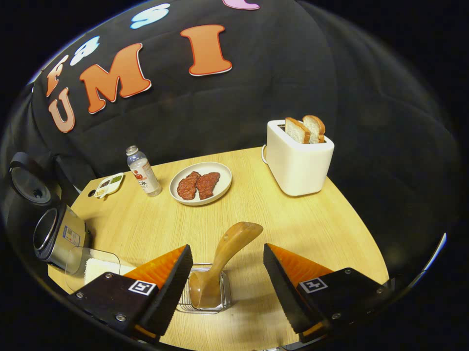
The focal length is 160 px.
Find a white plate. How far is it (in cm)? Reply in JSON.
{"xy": [205, 167], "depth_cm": 53.6}
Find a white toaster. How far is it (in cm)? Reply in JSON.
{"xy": [299, 161], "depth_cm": 29.7}
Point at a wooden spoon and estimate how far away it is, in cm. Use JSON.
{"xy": [242, 227], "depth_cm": 13.1}
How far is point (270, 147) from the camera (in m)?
0.432
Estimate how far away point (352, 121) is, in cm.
48.2
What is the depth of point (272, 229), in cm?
31.3
